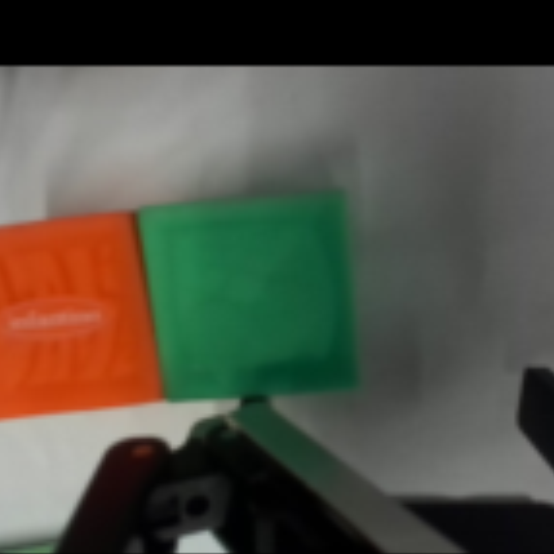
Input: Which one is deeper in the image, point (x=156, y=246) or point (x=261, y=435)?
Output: point (x=156, y=246)
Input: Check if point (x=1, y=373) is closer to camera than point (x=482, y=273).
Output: yes
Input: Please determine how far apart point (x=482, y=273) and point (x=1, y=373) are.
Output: ~151 mm
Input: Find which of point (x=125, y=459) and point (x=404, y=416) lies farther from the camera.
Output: point (x=404, y=416)
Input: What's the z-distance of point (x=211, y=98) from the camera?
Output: ~163 mm
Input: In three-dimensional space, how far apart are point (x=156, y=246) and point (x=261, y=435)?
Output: ~58 mm
